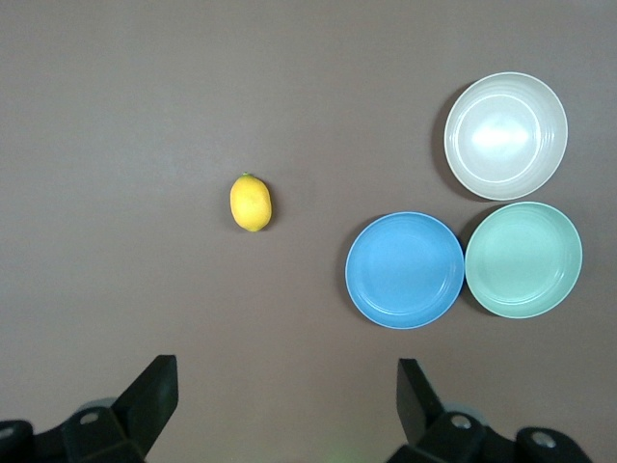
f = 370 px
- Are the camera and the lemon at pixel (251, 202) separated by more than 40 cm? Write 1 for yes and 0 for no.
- 1
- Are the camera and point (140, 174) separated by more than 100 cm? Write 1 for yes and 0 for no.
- 0
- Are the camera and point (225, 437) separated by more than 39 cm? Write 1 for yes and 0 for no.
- 1
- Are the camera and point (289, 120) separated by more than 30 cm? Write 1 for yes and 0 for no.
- 1
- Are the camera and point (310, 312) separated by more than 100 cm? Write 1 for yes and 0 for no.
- 0
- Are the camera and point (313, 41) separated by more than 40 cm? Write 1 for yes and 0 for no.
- 1
